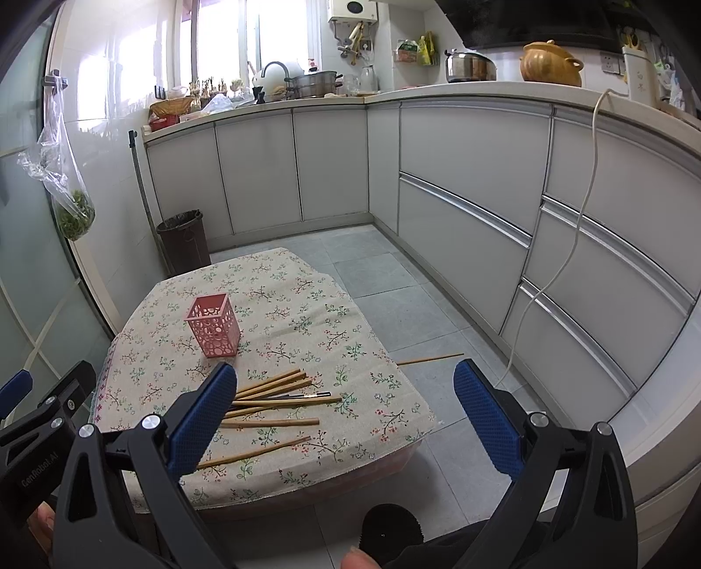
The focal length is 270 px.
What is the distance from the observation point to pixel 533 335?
599 mm

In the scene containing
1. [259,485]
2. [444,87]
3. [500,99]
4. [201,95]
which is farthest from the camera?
[201,95]

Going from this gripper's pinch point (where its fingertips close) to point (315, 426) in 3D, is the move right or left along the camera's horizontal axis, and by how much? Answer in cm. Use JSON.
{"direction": "left", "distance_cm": 4.9}

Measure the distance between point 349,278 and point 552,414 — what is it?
980 mm

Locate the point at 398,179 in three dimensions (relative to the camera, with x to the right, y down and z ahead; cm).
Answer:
(24.6, -51.5, 118.4)

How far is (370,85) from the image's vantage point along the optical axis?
1.531 m

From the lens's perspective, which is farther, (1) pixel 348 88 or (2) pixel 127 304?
(1) pixel 348 88

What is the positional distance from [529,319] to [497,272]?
17.3cm

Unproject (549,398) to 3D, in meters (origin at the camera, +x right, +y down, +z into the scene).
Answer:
(0.562, 0.302, 0.546)

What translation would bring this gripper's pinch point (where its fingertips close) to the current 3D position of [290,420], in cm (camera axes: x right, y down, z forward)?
(-8.9, 16.8, 25.1)

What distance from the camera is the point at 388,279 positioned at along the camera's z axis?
3.932 feet

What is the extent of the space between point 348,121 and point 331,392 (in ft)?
4.618

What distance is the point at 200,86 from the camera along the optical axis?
1337 mm

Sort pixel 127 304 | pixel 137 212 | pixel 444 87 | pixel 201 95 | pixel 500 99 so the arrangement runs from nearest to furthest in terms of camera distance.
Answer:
1. pixel 500 99
2. pixel 444 87
3. pixel 127 304
4. pixel 137 212
5. pixel 201 95

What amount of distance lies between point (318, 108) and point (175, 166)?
2.752 feet

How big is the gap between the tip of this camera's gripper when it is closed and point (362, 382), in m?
0.339

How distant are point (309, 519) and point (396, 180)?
1.328m

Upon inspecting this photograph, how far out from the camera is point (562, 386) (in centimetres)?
49.5

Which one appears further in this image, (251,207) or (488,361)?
(251,207)

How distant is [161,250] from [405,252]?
122.5 centimetres

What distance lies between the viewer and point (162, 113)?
1.006 m

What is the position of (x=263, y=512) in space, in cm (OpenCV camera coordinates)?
(-18.1, 48.4, 41.3)

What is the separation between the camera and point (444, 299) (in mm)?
1058

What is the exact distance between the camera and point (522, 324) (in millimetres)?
638

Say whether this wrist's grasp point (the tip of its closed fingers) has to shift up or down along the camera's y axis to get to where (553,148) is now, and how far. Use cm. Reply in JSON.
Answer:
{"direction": "up", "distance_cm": 34.8}

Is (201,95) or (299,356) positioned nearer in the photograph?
(299,356)

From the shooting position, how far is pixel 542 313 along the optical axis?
1.825ft
